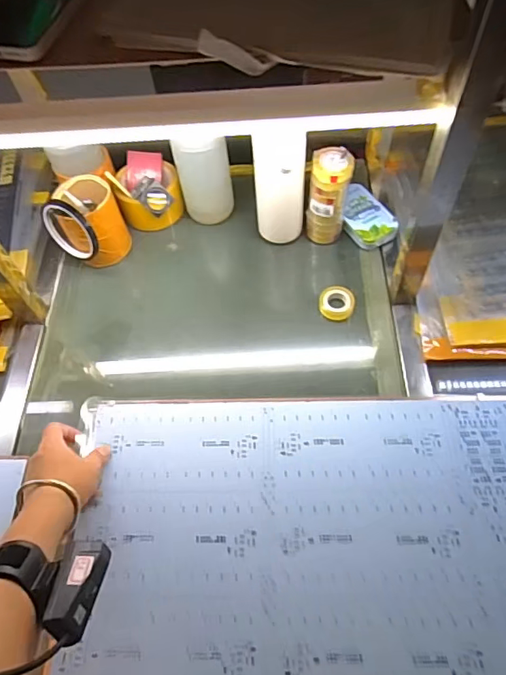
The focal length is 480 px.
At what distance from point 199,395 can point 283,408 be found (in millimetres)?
113

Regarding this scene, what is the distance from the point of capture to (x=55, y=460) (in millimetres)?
486

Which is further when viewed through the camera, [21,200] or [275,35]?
[21,200]

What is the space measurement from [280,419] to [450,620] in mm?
262

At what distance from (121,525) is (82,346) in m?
0.25

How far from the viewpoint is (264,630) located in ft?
1.55

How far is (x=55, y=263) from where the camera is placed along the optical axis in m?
0.72

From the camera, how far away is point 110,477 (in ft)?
1.82

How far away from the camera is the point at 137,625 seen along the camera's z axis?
1.565ft

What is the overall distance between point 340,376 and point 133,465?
27.3cm

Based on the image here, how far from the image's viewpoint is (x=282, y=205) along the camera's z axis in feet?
2.15

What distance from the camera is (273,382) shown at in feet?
2.01

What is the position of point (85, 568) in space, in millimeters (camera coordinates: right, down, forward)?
(-133, 183, 382)

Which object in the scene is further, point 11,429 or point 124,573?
point 11,429

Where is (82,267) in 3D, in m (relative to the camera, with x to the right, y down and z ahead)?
(-0.256, -0.104, 0.721)

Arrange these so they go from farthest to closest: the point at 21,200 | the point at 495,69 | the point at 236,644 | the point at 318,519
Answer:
the point at 21,200, the point at 318,519, the point at 236,644, the point at 495,69

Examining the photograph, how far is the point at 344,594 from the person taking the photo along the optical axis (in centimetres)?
48.5

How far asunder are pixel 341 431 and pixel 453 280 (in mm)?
265

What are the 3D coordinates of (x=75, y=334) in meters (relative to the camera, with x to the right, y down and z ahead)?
(-0.248, -0.004, 0.671)

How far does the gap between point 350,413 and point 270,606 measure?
226 millimetres

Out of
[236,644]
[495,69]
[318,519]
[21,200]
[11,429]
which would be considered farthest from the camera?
[21,200]

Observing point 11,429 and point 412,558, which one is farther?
point 11,429

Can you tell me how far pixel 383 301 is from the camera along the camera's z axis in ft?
2.14
